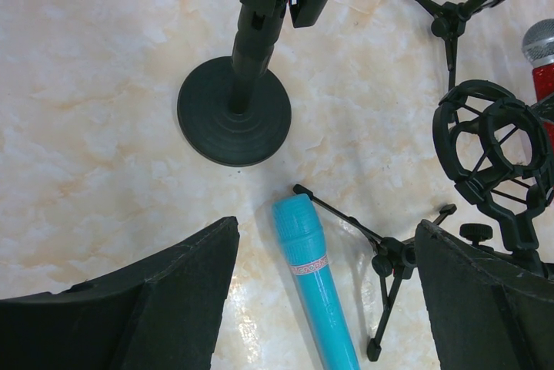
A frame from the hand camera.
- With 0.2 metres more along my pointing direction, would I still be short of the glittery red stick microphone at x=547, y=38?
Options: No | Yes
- Yes
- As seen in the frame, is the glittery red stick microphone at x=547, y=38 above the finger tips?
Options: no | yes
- yes
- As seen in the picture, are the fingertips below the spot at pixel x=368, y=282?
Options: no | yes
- no
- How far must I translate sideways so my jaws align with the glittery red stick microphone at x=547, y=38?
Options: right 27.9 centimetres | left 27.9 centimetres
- right 27.9 centimetres
